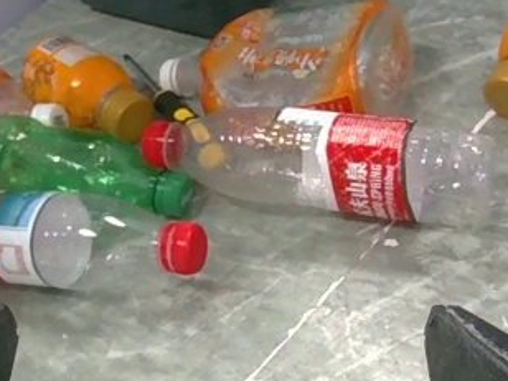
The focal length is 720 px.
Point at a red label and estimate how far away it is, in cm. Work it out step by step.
Position in the image: (366, 136)
Edge pixels: (370, 116), (370, 216)
Apparent size = 216 − 116 = 100 px
Actual size ≈ 6.1 cm
Depth = focal length × actual size / apparent size = 720 × 6.1 / 100 = 43.9 cm
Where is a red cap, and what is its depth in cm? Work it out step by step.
Position in the image: (183, 243)
Edge pixels: (183, 221), (183, 274)
Apparent size = 274 − 221 = 53 px
Actual size ≈ 3.2 cm
Depth = focal length × actual size / apparent size = 720 × 3.2 / 53 = 43.5 cm
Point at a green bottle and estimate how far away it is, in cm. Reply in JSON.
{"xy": [37, 155], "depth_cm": 50.7}
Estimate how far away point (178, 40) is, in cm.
65.4
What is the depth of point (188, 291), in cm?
46.2
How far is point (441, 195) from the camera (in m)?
0.417
